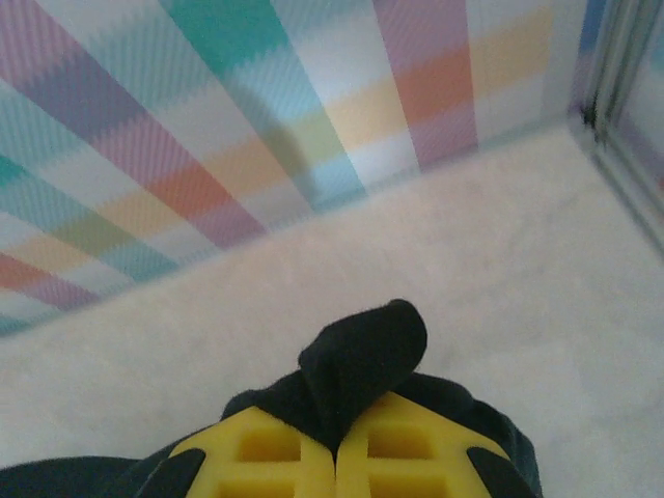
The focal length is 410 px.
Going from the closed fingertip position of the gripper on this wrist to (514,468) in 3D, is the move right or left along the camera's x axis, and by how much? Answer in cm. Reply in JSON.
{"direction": "right", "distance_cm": 2.5}

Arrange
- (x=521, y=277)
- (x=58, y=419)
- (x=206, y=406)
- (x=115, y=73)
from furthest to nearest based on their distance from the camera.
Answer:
1. (x=58, y=419)
2. (x=206, y=406)
3. (x=521, y=277)
4. (x=115, y=73)

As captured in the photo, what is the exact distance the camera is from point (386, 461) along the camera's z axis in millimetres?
61

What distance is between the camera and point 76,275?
0.682m

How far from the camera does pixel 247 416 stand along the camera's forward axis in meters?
0.074

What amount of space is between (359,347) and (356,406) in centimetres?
1.1

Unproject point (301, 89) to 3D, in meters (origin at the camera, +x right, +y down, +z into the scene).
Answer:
(-0.029, -0.182, 0.459)

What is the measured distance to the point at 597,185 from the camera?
1.624ft

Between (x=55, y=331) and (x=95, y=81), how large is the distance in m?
0.512

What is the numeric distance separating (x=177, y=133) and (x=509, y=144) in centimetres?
43.8

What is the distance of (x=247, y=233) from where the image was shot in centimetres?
67.1

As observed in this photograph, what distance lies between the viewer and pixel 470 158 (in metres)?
0.582

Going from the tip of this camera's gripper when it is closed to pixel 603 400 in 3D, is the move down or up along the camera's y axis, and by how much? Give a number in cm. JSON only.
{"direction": "down", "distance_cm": 11.4}

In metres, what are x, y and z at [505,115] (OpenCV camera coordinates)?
(0.243, -0.183, 0.551)

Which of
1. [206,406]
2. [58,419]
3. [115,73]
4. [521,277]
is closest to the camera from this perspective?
[115,73]

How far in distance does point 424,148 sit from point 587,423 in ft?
1.250

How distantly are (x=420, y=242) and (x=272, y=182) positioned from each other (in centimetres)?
22.2

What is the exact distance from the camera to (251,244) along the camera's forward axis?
0.648m

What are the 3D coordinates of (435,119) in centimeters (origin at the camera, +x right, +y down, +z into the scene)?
(14.2, -17.1, 53.3)

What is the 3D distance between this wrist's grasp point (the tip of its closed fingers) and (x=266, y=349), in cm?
48.3

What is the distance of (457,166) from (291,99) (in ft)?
0.844

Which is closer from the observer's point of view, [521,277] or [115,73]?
[115,73]

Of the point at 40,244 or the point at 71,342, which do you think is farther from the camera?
the point at 71,342

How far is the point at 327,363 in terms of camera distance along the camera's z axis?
73mm

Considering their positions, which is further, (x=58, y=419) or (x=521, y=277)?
(x=58, y=419)

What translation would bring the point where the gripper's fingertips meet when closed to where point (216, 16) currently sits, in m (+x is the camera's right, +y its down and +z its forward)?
(-0.104, -0.252, 0.282)

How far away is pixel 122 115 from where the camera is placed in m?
0.443
